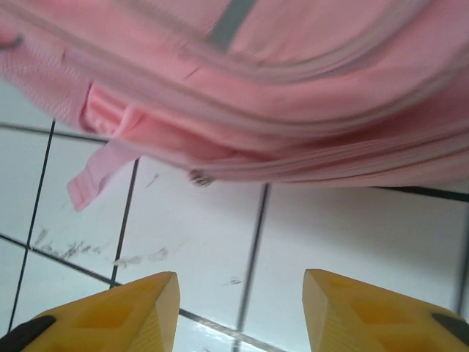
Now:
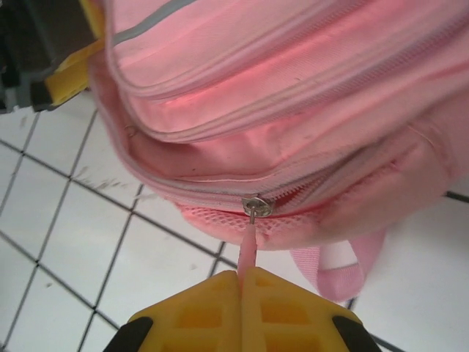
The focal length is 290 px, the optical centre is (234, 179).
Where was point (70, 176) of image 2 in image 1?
[28, 244]
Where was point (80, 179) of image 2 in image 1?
[41, 246]
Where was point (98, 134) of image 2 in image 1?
[54, 186]
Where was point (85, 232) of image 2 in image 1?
hidden
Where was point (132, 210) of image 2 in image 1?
[112, 281]
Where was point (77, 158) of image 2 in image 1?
[32, 220]
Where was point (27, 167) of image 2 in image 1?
out of view
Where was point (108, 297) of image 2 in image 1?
out of view
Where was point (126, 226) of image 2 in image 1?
hidden
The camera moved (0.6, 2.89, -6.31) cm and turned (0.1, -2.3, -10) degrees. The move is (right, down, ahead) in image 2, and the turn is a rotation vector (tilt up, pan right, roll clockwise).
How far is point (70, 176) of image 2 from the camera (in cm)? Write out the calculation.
In image 1: (28, 244)
Lens distortion: small
With the camera's turn undone = (28, 244) rotated by (-0.1, 2.3, 10) degrees = (37, 208)
Parallax in x = 37 − 70 = -33 px
Pixels from centre = 37 − 234 = -197 px
Depth = (focal length × move right − pixels from centre × move ahead) ÷ parallax = (290 × 0.6 − (-197) × (-6.31)) ÷ (-33) = (174 − 1243.07) ÷ (-33) = -1069.07 ÷ (-33) = 32.4 cm
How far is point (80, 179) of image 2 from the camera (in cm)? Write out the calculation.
In image 1: (41, 246)
Lens distortion: small
With the camera's turn undone = (41, 246) rotated by (-0.1, 2.3, 10) degrees = (49, 212)
Parallax in y = 212 − 179 = 33 px
Pixels from centre = 212 − 179 = 33 px
Depth = (focal length × move down − pixels from centre × move ahead) ÷ parallax = (290 × 2.89 − 33 × (-6.31)) ÷ 33 = (838.1 − (-208.23)) ÷ 33 = 1046.33 ÷ 33 = 31.7 cm
